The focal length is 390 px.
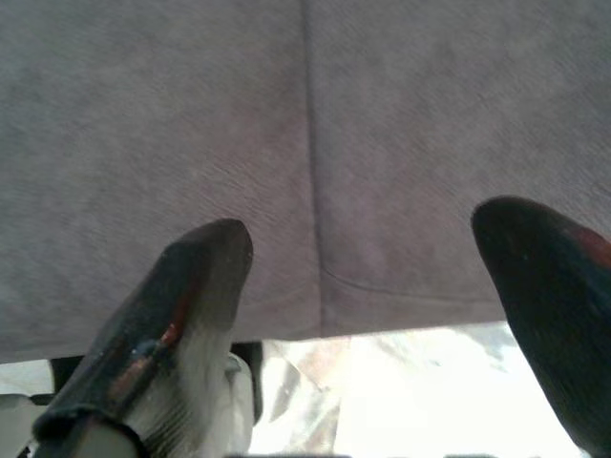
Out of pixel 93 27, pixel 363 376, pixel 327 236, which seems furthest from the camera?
pixel 363 376

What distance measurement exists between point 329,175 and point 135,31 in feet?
0.446

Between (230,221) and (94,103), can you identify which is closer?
(230,221)

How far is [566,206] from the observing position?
237mm

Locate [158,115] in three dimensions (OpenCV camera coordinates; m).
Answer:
(-0.082, -0.060, 0.216)

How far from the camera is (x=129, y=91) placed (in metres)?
0.210

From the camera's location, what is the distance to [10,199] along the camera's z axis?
21.0 cm

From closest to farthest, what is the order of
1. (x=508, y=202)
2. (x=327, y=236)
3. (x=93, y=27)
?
(x=508, y=202) < (x=93, y=27) < (x=327, y=236)

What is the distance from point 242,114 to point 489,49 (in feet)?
0.491

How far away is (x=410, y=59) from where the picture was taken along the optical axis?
225mm

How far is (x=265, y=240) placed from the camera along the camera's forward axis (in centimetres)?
25.7

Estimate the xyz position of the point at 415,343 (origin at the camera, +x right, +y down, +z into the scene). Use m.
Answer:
(0.195, 0.212, 0.664)

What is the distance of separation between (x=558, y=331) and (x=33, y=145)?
0.243 metres

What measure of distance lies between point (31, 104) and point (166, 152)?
71mm

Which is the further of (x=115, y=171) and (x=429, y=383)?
(x=429, y=383)

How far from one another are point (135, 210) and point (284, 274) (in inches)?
4.36

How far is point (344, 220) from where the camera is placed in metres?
0.253

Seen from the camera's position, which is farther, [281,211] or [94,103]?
[281,211]

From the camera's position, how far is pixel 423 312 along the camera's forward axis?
27.1cm

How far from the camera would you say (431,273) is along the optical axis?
0.261 m

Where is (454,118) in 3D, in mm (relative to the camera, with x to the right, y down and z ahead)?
(90, -61, 228)

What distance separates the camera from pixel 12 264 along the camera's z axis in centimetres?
22.7

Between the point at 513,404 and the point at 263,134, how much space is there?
695mm
